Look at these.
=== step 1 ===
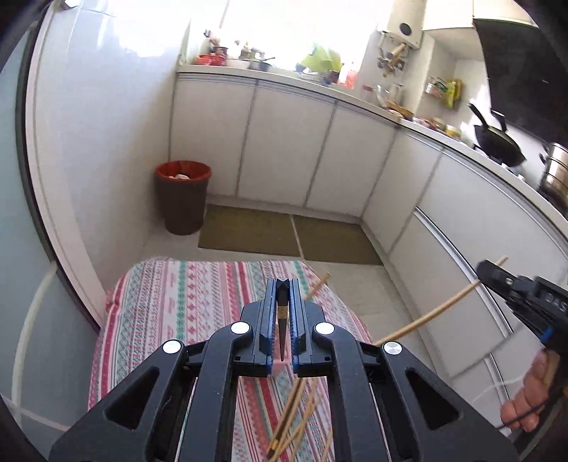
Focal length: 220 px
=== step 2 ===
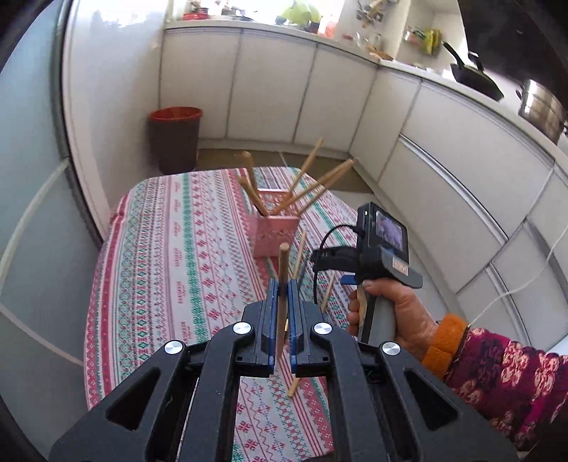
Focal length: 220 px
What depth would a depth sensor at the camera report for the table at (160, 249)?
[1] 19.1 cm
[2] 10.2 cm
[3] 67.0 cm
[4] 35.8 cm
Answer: [4]
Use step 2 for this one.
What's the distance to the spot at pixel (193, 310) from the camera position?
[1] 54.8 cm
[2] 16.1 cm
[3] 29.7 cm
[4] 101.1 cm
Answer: [3]
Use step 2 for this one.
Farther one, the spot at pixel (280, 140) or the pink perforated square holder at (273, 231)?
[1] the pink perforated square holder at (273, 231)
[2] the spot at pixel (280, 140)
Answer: [2]
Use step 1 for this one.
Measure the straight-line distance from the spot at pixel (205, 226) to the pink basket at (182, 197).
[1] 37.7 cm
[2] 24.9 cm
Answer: [2]
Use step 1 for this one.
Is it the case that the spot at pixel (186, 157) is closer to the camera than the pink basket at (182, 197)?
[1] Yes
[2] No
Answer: [2]
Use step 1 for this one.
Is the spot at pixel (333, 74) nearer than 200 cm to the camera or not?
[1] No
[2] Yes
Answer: [2]
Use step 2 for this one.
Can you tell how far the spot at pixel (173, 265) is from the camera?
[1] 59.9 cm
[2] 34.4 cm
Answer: [2]
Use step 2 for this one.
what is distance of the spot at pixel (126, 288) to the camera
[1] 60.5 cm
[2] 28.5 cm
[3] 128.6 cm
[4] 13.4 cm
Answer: [2]
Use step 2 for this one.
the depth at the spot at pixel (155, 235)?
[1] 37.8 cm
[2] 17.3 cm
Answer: [1]
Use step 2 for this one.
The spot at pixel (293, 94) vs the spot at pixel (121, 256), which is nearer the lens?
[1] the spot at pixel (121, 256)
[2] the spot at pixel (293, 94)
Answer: [1]
